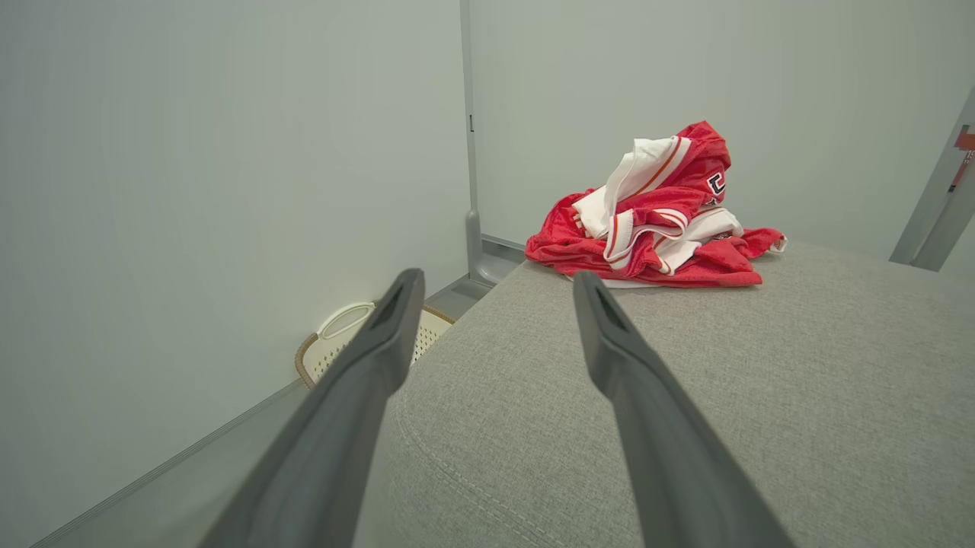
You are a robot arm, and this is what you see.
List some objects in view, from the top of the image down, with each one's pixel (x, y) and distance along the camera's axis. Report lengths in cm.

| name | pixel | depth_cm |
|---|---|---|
| red and white jersey | [659, 218] | 36.7 |
| beige plastic laundry basket | [318, 352] | 63.7 |

